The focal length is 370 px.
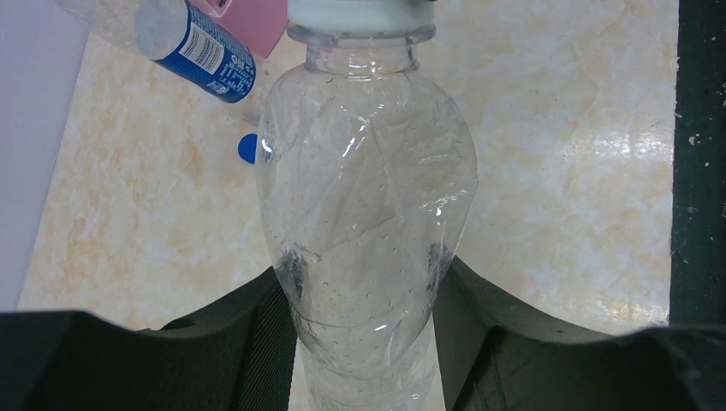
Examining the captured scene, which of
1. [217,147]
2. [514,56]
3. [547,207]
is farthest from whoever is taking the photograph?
[217,147]

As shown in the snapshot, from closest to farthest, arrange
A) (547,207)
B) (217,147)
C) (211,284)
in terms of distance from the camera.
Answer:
(547,207), (211,284), (217,147)

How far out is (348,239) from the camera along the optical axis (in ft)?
0.32

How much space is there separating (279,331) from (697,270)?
0.29 metres

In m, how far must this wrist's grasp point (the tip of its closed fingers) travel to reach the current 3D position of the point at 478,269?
0.17

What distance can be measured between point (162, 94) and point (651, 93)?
50.9 centimetres

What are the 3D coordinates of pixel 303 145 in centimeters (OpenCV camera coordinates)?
(-1.7, -1.6, 9.6)

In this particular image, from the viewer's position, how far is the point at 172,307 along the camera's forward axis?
1.295ft

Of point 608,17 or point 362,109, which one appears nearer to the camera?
point 362,109

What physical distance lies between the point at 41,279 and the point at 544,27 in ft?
2.13

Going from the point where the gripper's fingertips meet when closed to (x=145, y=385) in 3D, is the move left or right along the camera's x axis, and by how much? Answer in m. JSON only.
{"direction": "left", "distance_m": 0.027}

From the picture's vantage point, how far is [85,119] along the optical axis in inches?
19.92

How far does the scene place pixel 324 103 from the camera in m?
0.10

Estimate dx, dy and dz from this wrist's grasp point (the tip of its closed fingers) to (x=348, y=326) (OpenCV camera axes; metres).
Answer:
(-0.006, 0.014, -0.047)

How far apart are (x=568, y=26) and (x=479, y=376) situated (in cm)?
31.7

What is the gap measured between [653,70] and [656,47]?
19 mm

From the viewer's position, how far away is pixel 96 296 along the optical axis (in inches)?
17.27

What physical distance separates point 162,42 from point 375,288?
0.809 ft

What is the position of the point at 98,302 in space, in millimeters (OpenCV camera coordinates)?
(-323, 116, 436)

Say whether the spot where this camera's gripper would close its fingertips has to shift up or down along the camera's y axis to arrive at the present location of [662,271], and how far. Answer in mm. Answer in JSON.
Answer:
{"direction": "down", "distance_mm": 26}

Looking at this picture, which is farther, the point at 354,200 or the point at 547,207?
the point at 547,207

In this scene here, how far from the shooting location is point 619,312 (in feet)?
0.84

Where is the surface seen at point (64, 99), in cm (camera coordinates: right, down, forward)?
(-43.3, -15.1, 52.0)

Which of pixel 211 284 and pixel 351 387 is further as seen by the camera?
pixel 211 284

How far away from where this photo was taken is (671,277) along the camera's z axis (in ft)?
0.83

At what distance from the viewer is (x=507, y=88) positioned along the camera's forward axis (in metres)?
0.31

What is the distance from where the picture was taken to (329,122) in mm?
96
